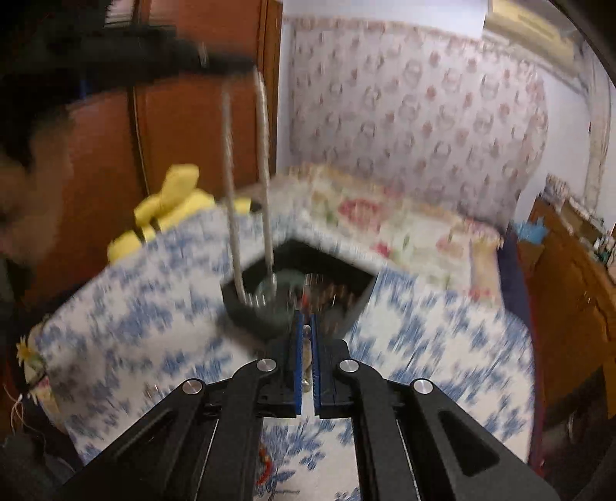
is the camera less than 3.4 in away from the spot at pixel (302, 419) no
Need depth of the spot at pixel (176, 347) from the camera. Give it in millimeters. 235
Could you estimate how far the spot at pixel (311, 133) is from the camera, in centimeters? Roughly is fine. 201
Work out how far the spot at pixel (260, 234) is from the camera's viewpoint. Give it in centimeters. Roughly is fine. 42
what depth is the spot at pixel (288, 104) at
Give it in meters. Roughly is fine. 1.92
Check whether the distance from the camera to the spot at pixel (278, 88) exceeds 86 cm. yes
